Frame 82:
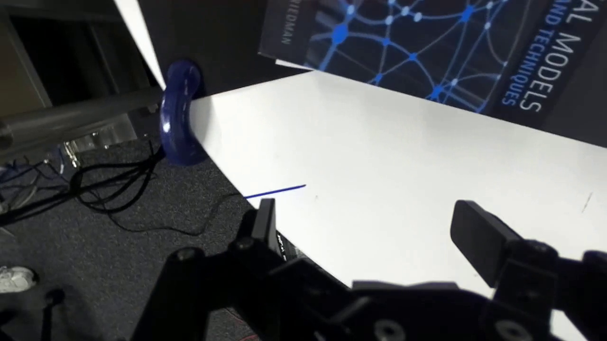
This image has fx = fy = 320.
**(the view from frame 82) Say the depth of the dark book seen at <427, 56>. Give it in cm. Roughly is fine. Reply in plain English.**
In camera coordinates, the dark book seen at <427, 56> has a depth of 18 cm.

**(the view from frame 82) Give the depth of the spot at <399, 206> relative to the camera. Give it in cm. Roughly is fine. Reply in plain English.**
The estimated depth of the spot at <399, 206> from the camera is 31 cm.

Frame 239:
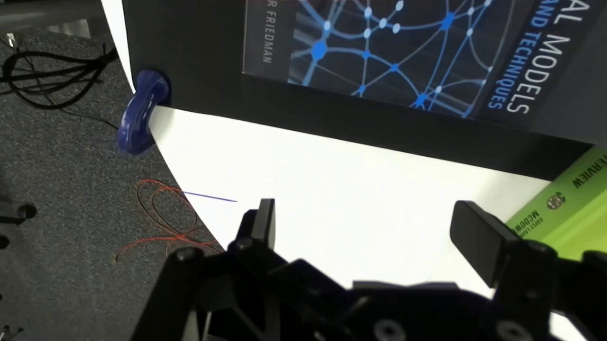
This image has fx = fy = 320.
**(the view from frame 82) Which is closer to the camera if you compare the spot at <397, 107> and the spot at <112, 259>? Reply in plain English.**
Measured from the camera, the closer of the spot at <397, 107> and the spot at <112, 259> is the spot at <397, 107>.

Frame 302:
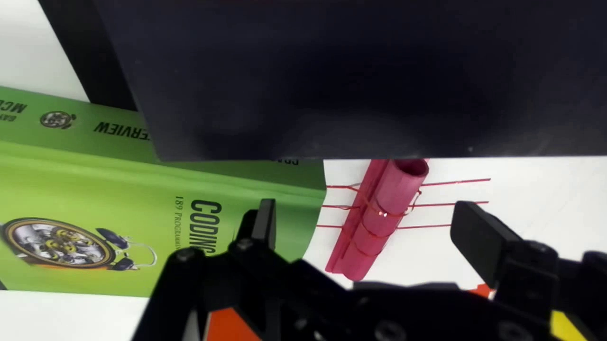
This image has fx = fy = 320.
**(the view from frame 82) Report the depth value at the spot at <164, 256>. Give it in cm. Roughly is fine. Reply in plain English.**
The depth of the spot at <164, 256> is 133 cm.

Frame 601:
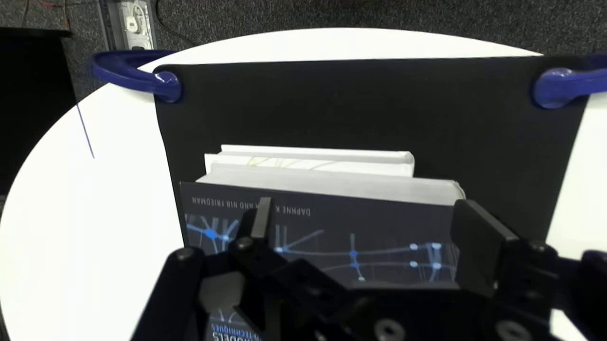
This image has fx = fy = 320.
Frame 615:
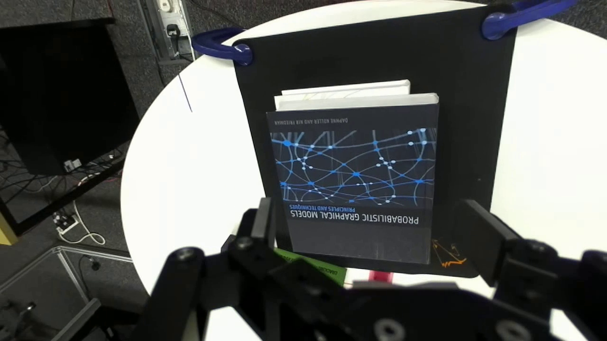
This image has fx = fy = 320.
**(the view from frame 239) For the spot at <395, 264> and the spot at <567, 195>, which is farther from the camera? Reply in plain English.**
Of the spot at <395, 264> and the spot at <567, 195>, the one farther from the camera is the spot at <395, 264>.

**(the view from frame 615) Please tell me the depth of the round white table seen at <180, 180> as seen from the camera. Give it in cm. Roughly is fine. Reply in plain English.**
Along the camera's viewing axis, the round white table seen at <180, 180> is 65 cm out.

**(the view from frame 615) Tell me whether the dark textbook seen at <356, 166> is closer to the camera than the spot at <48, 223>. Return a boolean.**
True

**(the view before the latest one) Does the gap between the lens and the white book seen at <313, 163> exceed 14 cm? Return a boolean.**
True

